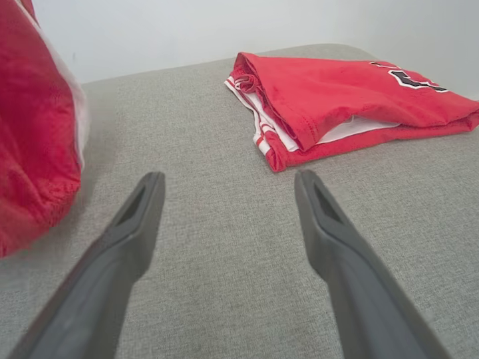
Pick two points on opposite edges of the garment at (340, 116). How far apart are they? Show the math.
Actual size ≈ 20.6 cm
Edge pixels: (253, 111), (476, 125)
Size in pixels = √((476 - 253)² + (125 - 111)²) = 223 px
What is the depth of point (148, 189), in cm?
10.0
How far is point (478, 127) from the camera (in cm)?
30.3
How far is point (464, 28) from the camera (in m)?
0.719
